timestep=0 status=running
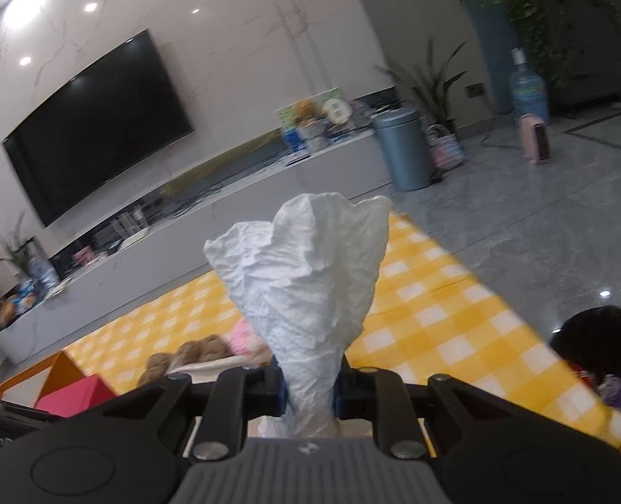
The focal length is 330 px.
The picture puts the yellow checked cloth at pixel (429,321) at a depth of 0.3 metres.
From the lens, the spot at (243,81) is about 1.6 metres away.
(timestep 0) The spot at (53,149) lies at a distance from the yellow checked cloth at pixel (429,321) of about 2.1 metres.
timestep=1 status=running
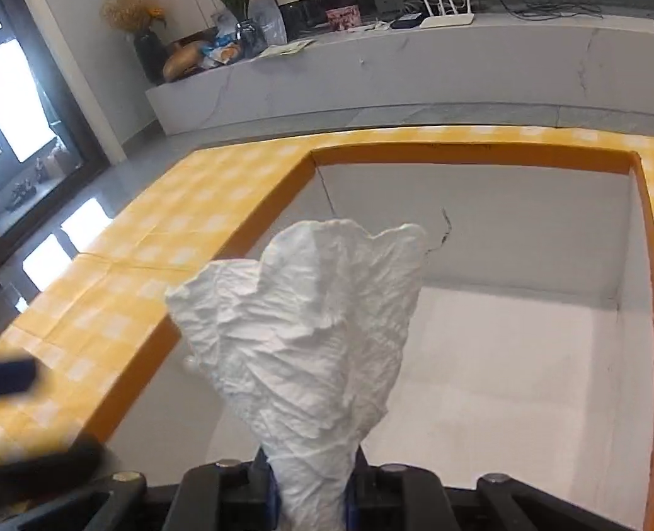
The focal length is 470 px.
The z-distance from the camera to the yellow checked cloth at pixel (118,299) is 0.5 metres.
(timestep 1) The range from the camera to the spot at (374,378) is 0.1 metres.
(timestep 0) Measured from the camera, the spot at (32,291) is 1.7 metres away.
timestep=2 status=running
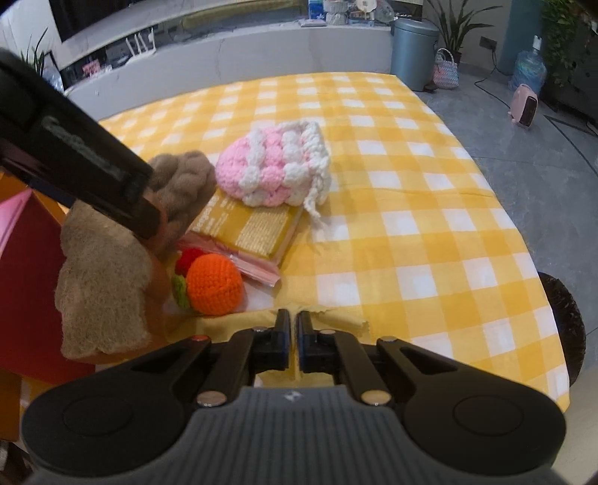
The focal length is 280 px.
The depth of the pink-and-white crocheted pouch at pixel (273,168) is 0.2 metres.
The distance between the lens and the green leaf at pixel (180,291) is 0.2 metres.
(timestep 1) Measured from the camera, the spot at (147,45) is 2.1 metres away.
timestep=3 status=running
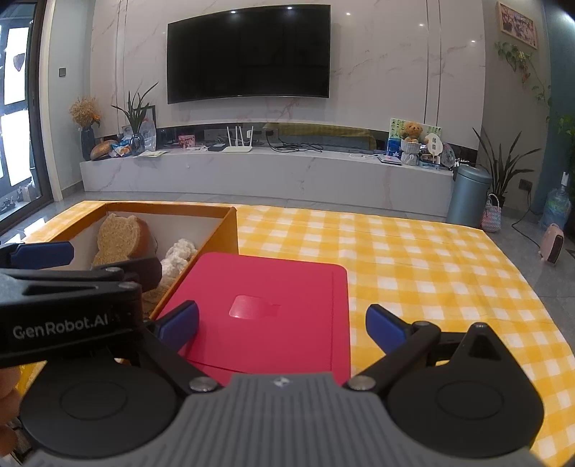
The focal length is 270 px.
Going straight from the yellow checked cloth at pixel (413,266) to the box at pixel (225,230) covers 0.3 metres.
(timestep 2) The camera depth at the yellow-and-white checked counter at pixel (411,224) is 0.2 metres.
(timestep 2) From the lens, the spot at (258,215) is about 0.2 metres away.
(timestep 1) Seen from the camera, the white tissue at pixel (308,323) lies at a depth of 0.1 metres.
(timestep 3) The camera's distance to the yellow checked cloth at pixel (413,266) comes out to 0.4 metres.
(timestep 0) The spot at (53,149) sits 1.5 metres from the camera.
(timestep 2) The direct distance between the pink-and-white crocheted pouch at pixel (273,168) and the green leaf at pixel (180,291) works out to 0.1 metres.
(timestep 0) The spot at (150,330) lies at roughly 0.5 metres from the camera.
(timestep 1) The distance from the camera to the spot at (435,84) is 1.6 metres.
